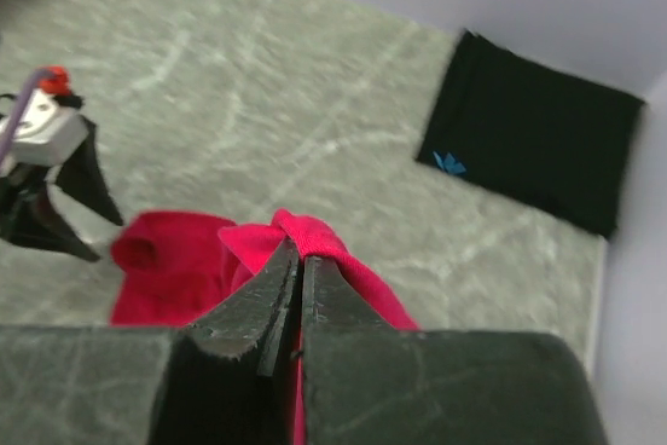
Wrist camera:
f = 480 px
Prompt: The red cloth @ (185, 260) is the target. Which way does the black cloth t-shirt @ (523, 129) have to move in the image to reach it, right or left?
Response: left

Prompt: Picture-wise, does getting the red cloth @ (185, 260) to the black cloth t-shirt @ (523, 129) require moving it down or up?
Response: up

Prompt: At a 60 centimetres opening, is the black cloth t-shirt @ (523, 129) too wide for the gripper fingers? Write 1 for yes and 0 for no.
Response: 0

